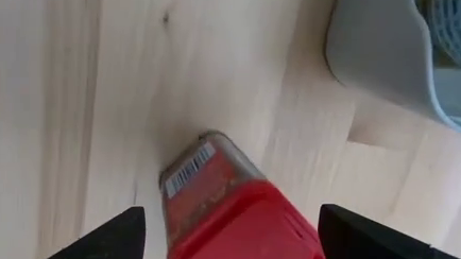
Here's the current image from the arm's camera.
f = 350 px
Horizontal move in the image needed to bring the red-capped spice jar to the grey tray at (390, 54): right.
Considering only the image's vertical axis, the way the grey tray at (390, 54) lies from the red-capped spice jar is up.
